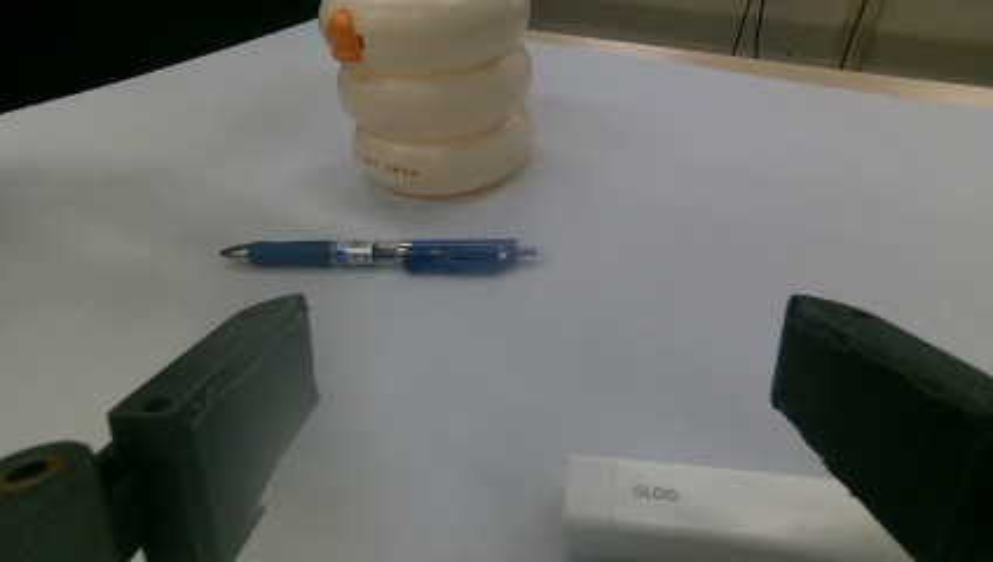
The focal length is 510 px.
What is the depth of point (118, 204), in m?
0.29
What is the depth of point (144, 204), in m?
0.29
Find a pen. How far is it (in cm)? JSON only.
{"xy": [476, 254], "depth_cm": 21.9}
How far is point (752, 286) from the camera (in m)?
0.20
